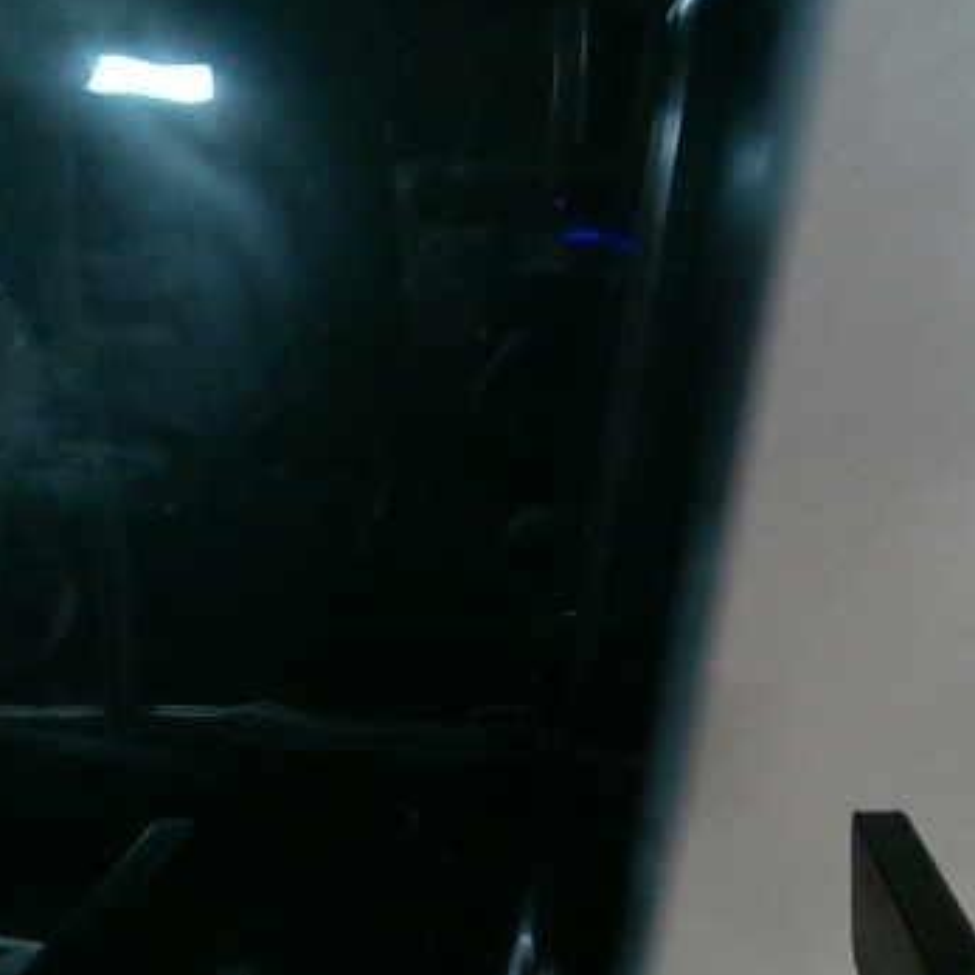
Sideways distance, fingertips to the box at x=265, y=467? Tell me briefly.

For the box at x=265, y=467: 5.3 centimetres left.

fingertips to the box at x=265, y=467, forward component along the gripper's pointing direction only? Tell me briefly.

I'd say 4.9 centimetres.

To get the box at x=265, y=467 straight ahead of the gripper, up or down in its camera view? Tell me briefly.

The gripper should go up.

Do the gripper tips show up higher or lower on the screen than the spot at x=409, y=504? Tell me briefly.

The gripper tips are lower in the frame.

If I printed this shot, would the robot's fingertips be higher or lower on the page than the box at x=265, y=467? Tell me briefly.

The robot's fingertips are lower in the shot.

